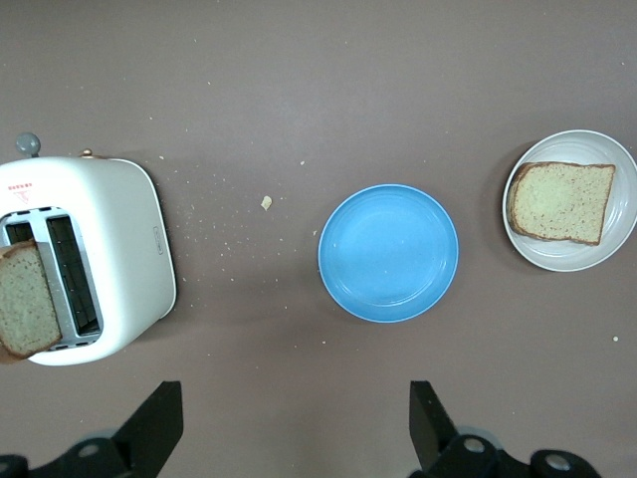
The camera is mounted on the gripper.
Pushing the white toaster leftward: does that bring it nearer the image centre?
no

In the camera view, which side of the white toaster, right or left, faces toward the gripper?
right

